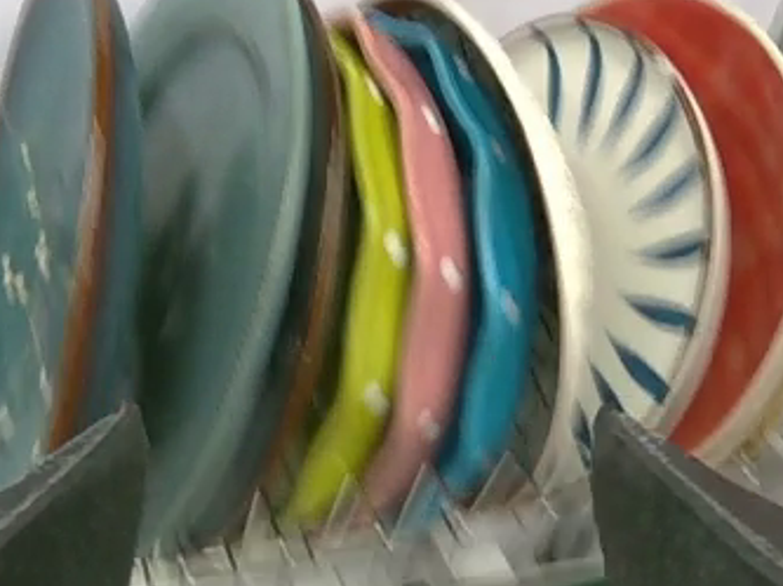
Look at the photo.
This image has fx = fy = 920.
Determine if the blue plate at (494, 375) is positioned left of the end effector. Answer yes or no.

No

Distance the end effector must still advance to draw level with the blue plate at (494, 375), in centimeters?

~8.6 centimeters

